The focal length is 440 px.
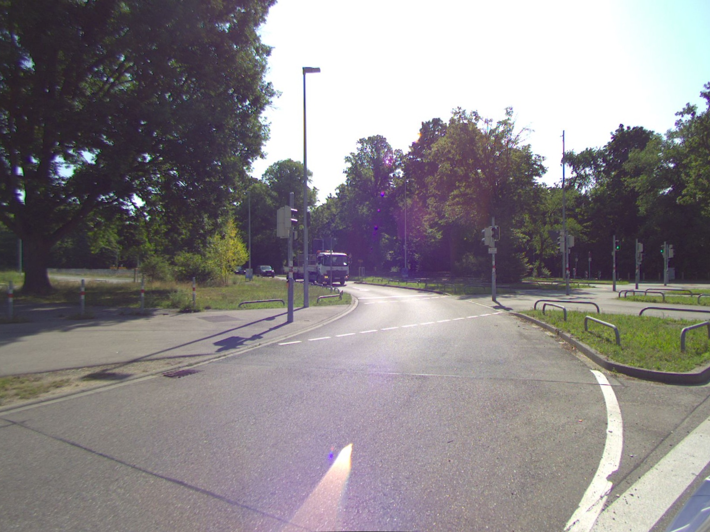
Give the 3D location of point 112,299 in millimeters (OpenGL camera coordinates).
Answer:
(-9897, -1297, -18331)

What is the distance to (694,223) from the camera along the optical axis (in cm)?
5032

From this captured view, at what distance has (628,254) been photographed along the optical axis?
54.3 m

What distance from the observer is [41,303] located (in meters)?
16.7

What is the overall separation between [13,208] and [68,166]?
1082 cm

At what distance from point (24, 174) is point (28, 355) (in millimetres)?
19035

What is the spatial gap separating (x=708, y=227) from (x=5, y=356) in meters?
57.5

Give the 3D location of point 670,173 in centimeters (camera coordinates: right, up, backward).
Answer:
(3446, 971, -4711)

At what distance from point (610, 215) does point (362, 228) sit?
34.0m

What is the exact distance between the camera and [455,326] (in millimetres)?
10817

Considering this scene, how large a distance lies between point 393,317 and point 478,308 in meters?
3.89

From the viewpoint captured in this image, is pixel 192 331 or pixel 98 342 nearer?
pixel 98 342

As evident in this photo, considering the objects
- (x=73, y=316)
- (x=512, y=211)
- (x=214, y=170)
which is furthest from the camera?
(x=512, y=211)

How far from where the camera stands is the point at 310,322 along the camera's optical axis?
39.3 feet

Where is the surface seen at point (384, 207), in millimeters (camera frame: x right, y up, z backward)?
(4271, 8052, -62978)

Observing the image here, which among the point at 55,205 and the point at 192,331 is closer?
the point at 192,331

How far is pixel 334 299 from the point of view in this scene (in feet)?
62.6

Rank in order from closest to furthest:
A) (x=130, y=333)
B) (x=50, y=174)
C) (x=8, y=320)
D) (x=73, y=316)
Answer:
(x=130, y=333) → (x=8, y=320) → (x=73, y=316) → (x=50, y=174)

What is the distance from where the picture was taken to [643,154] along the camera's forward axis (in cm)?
5194

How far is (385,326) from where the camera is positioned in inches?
439

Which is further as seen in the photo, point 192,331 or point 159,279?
point 159,279

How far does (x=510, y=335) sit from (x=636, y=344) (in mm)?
2455

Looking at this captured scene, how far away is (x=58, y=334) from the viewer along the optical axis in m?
9.40
